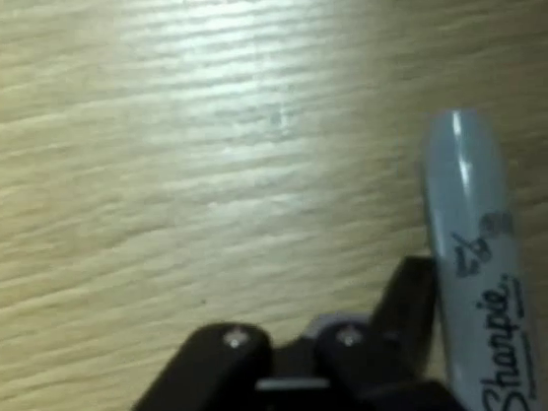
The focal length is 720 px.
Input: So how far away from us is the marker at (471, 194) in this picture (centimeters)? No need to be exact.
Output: ~16 cm.
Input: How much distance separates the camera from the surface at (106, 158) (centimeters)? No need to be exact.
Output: ~18 cm.
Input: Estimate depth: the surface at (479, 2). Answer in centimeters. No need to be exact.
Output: ~18 cm.
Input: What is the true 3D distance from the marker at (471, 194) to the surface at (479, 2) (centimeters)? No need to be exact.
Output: ~6 cm.
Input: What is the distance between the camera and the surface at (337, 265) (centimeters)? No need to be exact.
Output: ~18 cm.
